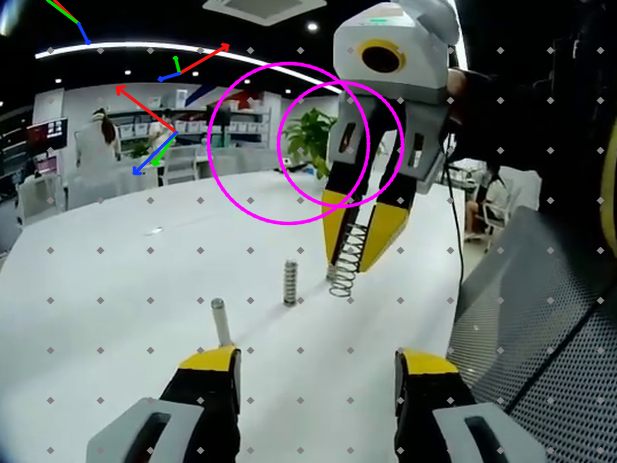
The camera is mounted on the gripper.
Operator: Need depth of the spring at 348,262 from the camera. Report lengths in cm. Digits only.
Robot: 15.6
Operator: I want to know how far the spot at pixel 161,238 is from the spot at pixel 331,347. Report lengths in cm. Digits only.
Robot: 41.2
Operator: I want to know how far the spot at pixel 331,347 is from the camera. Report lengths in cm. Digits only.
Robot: 22.0
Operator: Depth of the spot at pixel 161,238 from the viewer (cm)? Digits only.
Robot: 44.3
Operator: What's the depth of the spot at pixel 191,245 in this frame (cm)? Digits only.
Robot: 42.4
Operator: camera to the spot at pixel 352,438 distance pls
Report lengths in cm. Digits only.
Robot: 12.7
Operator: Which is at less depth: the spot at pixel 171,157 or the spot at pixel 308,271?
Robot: spot at pixel 308,271
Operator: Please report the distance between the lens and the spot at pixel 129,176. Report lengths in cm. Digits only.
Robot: 100.0
